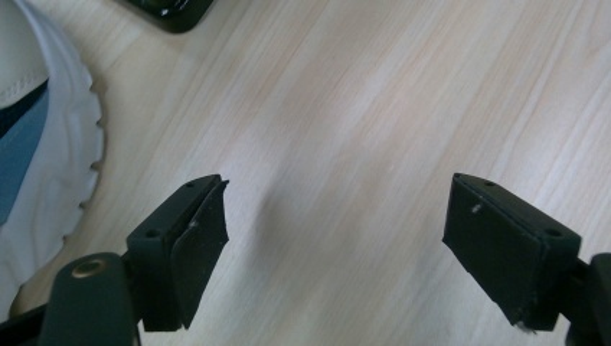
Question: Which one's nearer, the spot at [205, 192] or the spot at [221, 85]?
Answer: The spot at [205, 192]

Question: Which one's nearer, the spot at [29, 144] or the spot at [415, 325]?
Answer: The spot at [29, 144]

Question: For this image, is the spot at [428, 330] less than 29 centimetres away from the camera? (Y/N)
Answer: Y

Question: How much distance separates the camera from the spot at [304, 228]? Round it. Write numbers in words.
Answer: Fourteen centimetres

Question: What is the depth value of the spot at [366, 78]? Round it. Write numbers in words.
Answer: Fifteen centimetres

